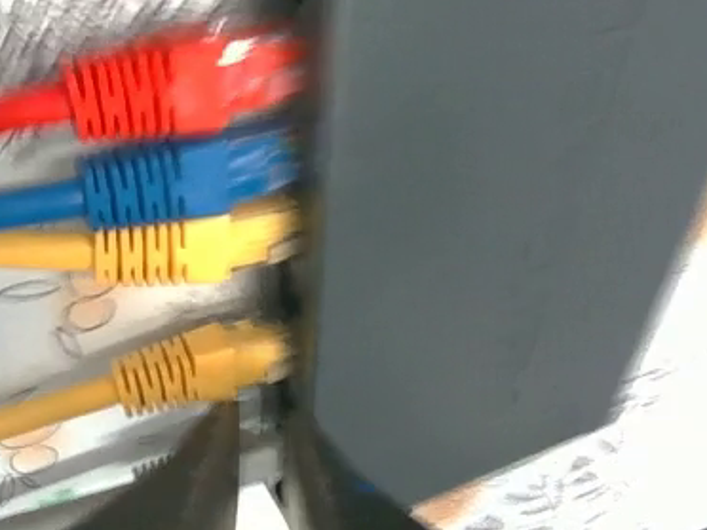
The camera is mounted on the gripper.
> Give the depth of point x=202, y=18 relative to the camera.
approximately 11.7 cm
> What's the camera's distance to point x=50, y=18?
approximately 10.5 cm
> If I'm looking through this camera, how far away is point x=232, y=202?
approximately 12.1 cm
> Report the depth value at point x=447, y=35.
approximately 11.4 cm
